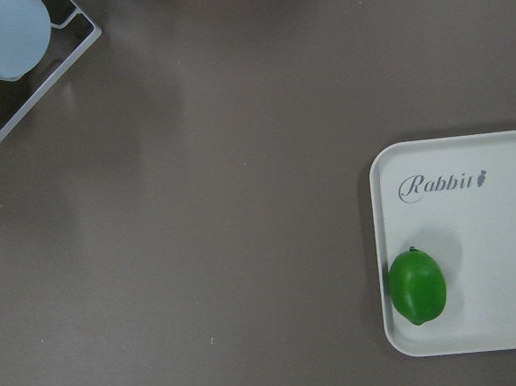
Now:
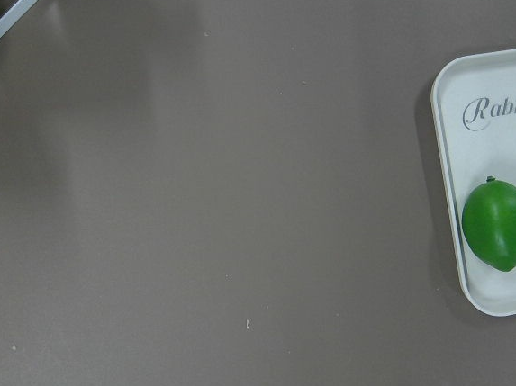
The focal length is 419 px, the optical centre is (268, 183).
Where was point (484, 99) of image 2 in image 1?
[420, 176]
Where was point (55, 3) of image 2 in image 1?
[69, 84]
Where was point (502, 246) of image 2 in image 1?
[411, 306]
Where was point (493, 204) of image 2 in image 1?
[408, 272]
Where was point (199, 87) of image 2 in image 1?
[180, 156]
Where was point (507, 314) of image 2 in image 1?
[420, 355]
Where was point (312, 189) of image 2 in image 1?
[267, 242]
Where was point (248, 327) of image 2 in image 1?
[211, 343]
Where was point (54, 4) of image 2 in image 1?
[68, 85]
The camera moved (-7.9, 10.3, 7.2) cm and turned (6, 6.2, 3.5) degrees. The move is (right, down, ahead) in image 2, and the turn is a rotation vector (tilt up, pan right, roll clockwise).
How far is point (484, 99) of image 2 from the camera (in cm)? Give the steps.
In image 1: (420, 176)
Lens distortion: small
Corrected for the turn = (420, 176) rotated by (-6, -6.2, -3.5) degrees = (371, 212)
Parallax in x = 371 - 484 = -113 px
Pixels from centre = 371 - 268 = 103 px
Depth = (focal length * move right - pixels from centre * move ahead) / parallax = (419 * (-7.9) - 103 * 7.2) / (-113) = (-3310.1 - 741.6) / (-113) = -4051.7 / (-113) = 35.9 cm
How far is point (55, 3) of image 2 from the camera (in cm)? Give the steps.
In image 1: (69, 84)
Lens distortion: small
Corrected for the turn = (69, 84) rotated by (-6, -6.2, -3.5) degrees = (10, 139)
Parallax in y = 139 - 3 = 136 px
Pixels from centre = 139 - 183 = -44 px
Depth = (focal length * move down - pixels from centre * move ahead) / parallax = (419 * 10.3 - (-44) * 7.2) / 136 = (4315.7 - (-316.8)) / 136 = 4632.5 / 136 = 34.1 cm
